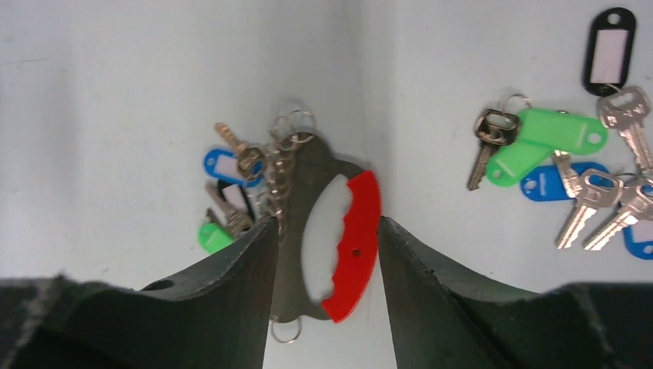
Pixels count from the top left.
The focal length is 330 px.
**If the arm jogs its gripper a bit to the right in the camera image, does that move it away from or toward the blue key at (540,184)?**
toward

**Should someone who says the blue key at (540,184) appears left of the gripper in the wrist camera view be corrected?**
yes

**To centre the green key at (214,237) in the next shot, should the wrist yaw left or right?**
left

